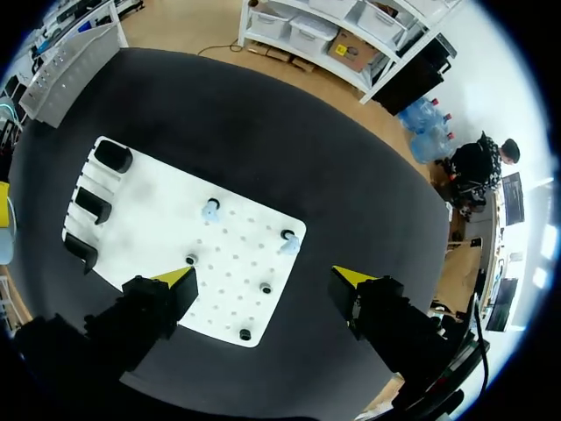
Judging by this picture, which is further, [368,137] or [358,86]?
[358,86]

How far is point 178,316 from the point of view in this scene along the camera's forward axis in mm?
68

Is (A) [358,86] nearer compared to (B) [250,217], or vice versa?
(B) [250,217]

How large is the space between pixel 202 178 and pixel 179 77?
172mm

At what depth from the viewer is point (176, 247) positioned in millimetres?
167

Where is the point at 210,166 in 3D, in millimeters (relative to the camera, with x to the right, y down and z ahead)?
(-64, -42, 195)

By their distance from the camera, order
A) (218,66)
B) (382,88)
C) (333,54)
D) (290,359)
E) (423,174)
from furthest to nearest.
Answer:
(423,174)
(382,88)
(333,54)
(218,66)
(290,359)

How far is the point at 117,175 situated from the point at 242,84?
0.203 meters

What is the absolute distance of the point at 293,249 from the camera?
0.514 feet

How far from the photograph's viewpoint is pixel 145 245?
160 mm

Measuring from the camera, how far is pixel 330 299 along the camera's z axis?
0.198 m

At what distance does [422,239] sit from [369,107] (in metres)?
1.491

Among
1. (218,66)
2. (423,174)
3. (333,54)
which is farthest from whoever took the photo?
(423,174)

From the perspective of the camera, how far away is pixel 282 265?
0.187 m

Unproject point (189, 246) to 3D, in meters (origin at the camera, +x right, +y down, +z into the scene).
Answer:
(-0.079, 0.042, 0.171)

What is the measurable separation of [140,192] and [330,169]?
0.227 m

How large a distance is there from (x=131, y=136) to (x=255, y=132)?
0.166 meters

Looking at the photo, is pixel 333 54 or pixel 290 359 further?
pixel 333 54

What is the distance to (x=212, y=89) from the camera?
0.210 meters

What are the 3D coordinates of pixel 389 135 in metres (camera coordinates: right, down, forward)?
(1.036, -0.595, 1.274)

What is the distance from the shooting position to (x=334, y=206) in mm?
217

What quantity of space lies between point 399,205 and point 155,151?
352 mm

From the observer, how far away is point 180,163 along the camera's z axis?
188 mm
